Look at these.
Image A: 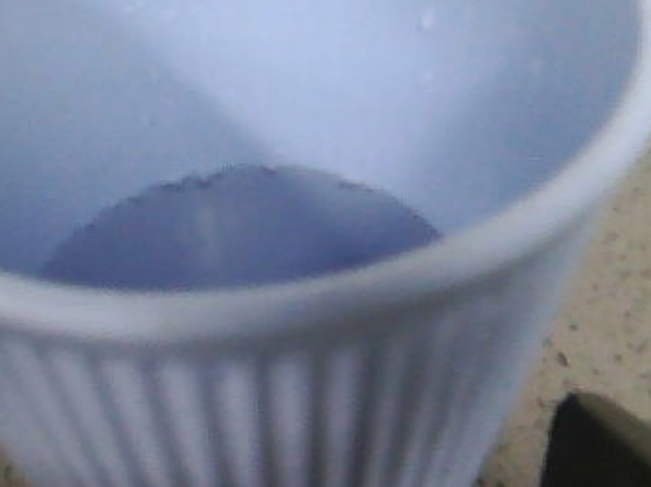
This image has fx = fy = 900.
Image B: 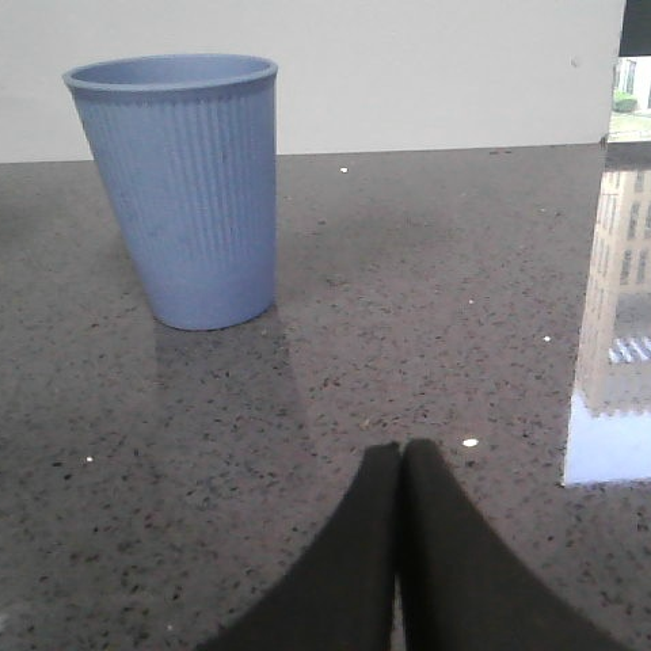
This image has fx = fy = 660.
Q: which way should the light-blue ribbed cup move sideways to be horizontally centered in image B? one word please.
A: right
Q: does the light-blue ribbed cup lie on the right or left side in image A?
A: left
